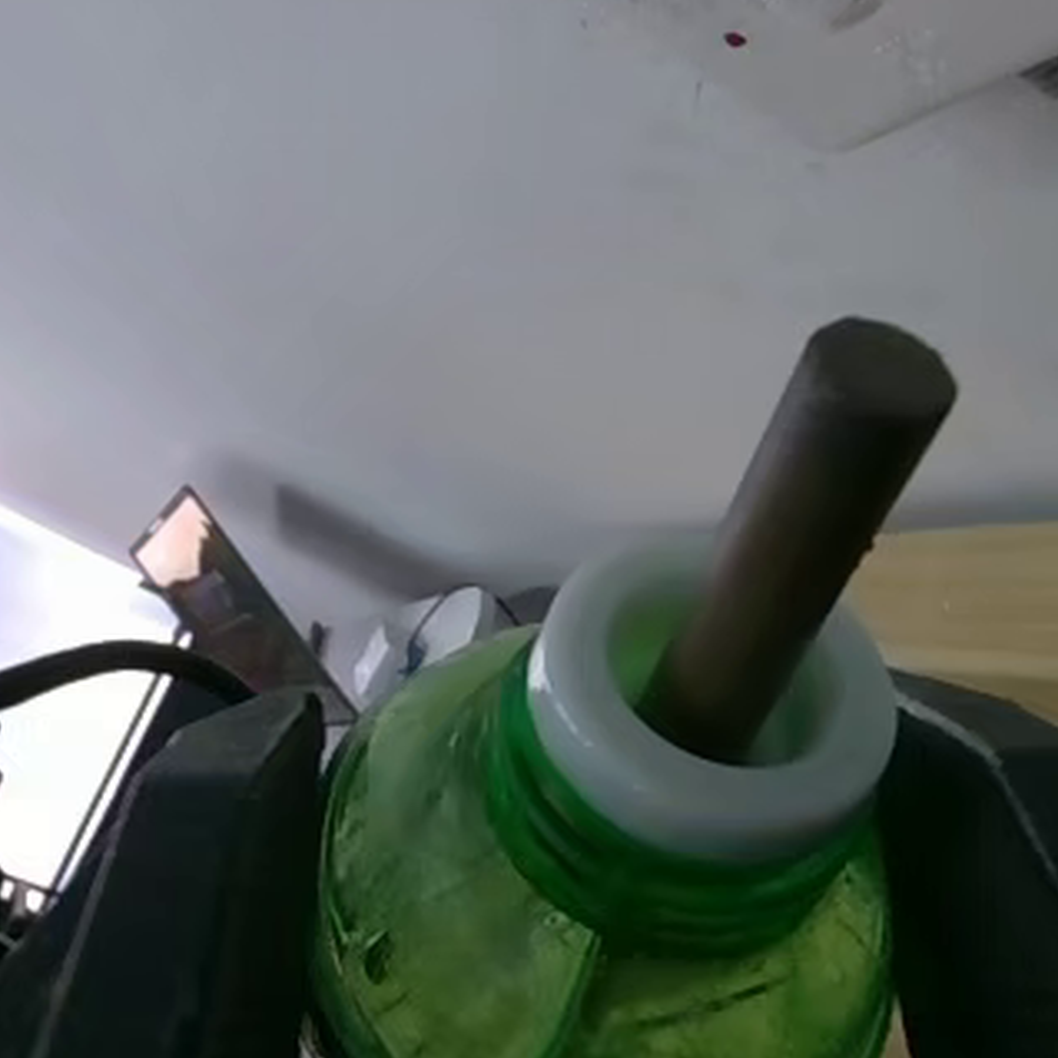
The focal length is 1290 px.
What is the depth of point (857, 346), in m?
0.064
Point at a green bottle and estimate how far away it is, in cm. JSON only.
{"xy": [601, 986], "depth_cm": 8.0}
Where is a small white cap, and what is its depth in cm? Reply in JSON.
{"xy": [824, 744], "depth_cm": 7.7}
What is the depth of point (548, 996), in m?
0.079
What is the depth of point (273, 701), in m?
0.090
